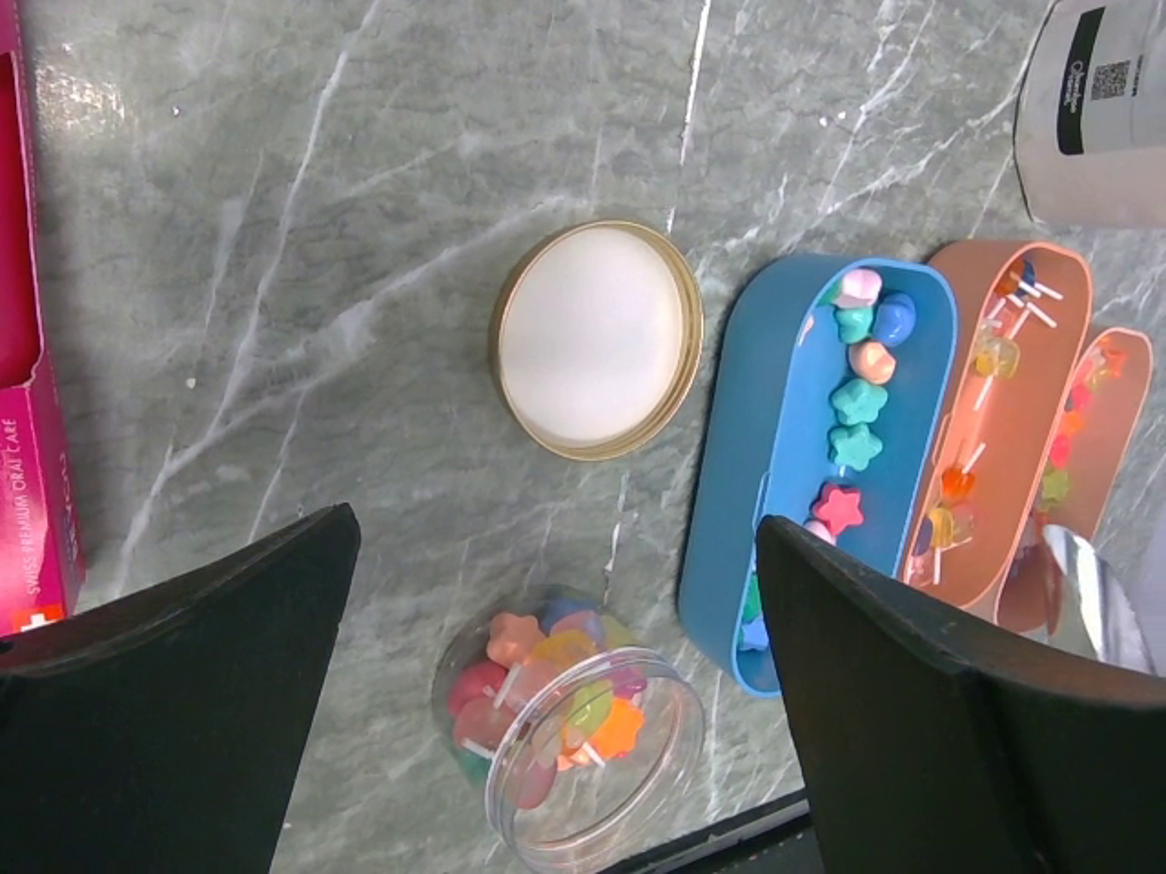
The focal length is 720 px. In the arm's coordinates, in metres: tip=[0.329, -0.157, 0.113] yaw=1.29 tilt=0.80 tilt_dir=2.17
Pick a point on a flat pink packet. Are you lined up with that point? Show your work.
Flat pink packet: pixel (30, 365)
Spot straight below the gripper: (394, 418)
Gap right in the picture ≈ -0.089 m
Gap up in the picture ≈ 0.031 m
Picture right, in the arm's axes = (cos(yaw), sin(yaw)) = (cos(1.29), sin(1.29)) = (0.277, 0.961)
Picture up, in the arm's axes = (-sin(yaw), cos(yaw)) = (-0.961, 0.277)
Move = gap right · picture right + gap up · picture up = -0.089 · (0.277, 0.961) + 0.031 · (-0.961, 0.277) = (-0.054, -0.077) m
Goal = tip + move = (0.329, -0.157) + (-0.054, -0.077) = (0.275, -0.234) m
Distance to move = √((-0.054)² + (-0.077)²) = 0.094 m
Lined up (within 0.02 m)? 0.094 ≥ 0.02, so no
